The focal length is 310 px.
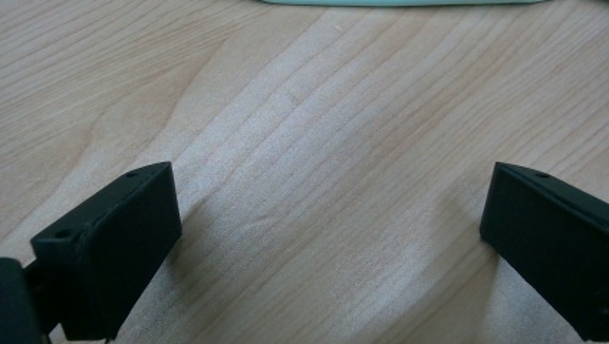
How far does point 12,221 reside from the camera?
0.097 m

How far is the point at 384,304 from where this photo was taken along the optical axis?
0.087 metres

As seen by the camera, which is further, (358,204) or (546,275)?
(358,204)

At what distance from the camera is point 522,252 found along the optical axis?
7.3cm

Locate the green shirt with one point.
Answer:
(401, 2)

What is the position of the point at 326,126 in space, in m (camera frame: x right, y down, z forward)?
(0.008, -0.016, 0.111)

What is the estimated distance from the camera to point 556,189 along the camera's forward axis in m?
0.067

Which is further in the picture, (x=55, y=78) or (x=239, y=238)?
(x=55, y=78)

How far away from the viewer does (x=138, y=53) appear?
0.410 ft

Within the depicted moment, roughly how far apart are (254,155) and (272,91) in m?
0.028

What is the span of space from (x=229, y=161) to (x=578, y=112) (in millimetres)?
128

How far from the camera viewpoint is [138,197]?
69mm

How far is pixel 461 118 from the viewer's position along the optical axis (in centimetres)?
11.2

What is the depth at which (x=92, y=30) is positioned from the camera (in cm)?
13.0

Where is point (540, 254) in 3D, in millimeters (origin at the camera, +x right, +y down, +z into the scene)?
(52, 18, 68)

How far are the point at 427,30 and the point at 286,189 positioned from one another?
9.2 cm

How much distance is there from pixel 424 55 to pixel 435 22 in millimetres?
20
